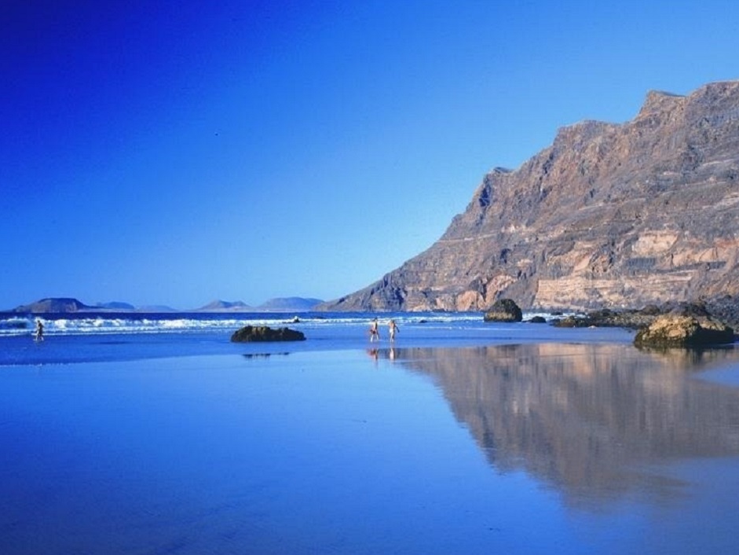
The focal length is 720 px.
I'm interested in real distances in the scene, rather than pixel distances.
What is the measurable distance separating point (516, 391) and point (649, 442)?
571cm

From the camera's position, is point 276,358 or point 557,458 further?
point 276,358

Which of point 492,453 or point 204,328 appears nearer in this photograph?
point 492,453

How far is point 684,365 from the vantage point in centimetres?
2030

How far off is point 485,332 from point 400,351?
2246 centimetres

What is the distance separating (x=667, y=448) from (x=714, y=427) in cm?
169

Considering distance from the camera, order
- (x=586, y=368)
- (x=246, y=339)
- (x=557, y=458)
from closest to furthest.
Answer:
(x=557, y=458)
(x=586, y=368)
(x=246, y=339)

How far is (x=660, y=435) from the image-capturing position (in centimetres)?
1024

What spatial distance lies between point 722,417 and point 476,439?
4.12 meters

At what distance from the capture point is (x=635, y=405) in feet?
42.7

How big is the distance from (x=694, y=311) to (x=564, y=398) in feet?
95.6

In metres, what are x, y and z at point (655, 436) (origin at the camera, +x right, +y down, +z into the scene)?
(4.01, 2.23, 10.14)

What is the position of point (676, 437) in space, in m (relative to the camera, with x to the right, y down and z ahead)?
(4.26, 2.22, 10.04)

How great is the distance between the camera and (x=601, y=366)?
2099 centimetres

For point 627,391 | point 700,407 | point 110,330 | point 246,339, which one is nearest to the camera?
point 700,407

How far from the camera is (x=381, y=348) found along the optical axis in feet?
112

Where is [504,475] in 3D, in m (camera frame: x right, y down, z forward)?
(1.53, 2.25, 8.18)

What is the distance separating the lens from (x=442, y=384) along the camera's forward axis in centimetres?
1735

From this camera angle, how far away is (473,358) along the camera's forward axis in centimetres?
2563

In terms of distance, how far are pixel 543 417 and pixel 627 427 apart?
1.49m

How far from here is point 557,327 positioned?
6038 centimetres

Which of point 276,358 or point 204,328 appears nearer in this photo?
point 276,358

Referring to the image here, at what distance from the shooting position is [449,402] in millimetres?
14117
